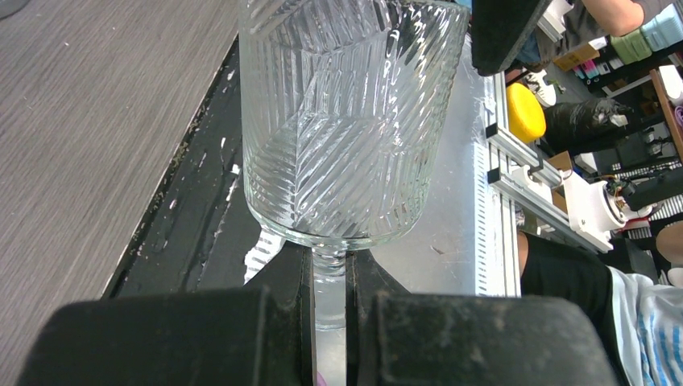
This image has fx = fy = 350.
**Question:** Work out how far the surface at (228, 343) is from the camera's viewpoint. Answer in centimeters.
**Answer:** 3.3 centimetres

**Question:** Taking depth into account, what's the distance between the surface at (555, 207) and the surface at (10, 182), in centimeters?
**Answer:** 87.0 centimetres

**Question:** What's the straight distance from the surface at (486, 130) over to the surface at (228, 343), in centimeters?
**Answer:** 78.5 centimetres

